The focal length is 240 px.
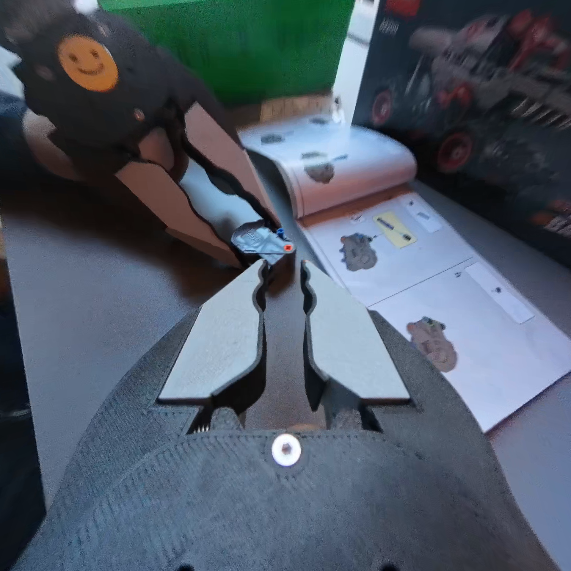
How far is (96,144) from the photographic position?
139 mm

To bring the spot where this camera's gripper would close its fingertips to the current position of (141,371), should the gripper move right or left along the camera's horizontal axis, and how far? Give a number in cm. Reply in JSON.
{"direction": "left", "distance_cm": 4.2}

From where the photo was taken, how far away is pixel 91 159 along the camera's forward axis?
0.464ft

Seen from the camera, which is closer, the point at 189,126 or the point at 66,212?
the point at 189,126

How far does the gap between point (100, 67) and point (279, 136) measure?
0.589ft

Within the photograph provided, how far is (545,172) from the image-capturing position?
0.179m

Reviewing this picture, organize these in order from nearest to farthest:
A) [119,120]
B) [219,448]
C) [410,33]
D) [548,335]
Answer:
[219,448] → [119,120] → [548,335] → [410,33]

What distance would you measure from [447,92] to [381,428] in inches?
10.29

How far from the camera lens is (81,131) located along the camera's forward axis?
0.135m

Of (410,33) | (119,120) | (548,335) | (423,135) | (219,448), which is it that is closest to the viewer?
(219,448)

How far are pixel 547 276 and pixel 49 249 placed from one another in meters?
0.424

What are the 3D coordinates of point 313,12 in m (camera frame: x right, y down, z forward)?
(0.032, -0.307, 0.269)

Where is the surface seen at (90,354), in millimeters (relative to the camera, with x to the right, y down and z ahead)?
(-136, 48, 167)

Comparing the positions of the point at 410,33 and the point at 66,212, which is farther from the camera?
the point at 66,212

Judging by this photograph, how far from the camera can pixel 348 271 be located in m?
0.198

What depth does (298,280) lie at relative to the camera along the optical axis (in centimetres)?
19.6

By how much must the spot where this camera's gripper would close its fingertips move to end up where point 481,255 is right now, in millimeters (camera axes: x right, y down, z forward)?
(170, -12, 54)

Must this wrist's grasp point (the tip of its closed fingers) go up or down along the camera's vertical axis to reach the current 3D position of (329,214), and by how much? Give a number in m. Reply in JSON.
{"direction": "up", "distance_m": 0.053}

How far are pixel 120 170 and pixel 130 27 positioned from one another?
0.079 metres

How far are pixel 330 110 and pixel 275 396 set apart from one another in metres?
0.360

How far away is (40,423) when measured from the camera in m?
0.146

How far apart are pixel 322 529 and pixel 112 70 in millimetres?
217

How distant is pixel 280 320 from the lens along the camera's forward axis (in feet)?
0.589

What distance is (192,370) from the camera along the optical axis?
0.071 metres

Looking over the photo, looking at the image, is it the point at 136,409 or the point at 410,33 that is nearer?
the point at 136,409

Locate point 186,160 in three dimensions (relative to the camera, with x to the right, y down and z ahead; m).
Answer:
(-0.085, -0.107, 0.205)

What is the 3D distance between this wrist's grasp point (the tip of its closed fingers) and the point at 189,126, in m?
0.112
